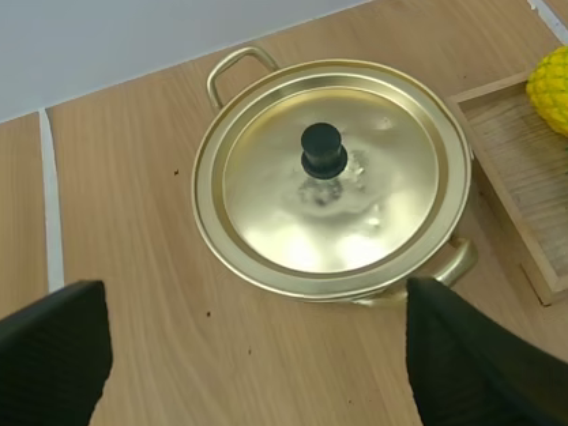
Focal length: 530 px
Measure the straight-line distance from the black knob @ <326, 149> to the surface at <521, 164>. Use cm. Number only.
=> 16.3
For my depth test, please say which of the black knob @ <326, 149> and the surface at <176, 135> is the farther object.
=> surface at <176, 135>
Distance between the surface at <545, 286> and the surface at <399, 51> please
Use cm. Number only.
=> 23.4
